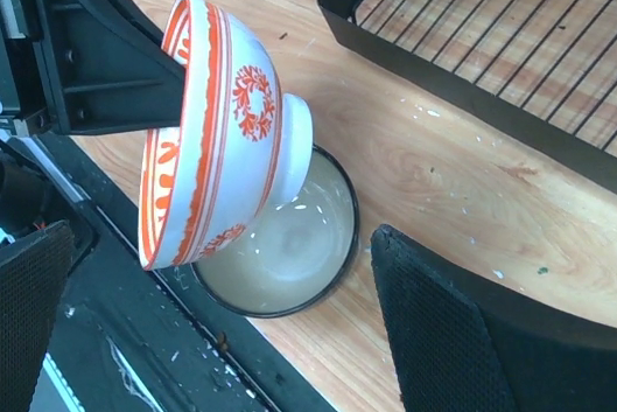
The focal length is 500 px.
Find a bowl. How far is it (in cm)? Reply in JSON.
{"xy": [225, 162], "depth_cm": 16.4}
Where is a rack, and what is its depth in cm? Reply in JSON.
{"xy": [566, 30], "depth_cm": 35.7}
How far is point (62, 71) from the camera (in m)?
0.239
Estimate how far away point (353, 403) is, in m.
0.332
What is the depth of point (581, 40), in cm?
35.0
